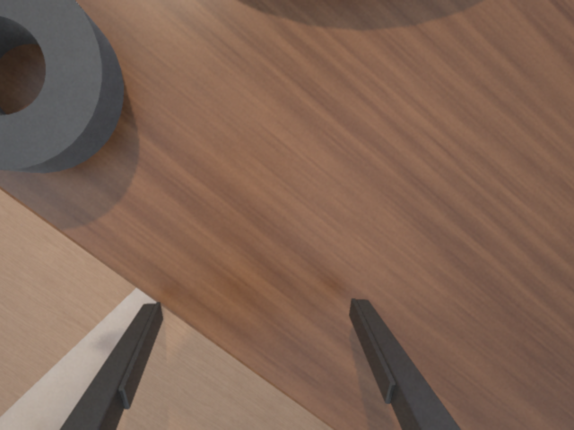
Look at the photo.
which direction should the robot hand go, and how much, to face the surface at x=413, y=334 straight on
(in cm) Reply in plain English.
Just 7.2 centimetres to the right and 2.3 centimetres down.
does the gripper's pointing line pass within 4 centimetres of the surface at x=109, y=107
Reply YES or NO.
NO
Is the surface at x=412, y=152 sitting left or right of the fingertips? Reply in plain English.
Right!
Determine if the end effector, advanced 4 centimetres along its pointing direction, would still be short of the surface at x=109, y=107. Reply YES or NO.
NO
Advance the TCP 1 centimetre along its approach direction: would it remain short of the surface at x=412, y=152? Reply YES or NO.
YES
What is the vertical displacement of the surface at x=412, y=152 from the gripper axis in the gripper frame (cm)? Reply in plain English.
Should be 5.5 centimetres up.
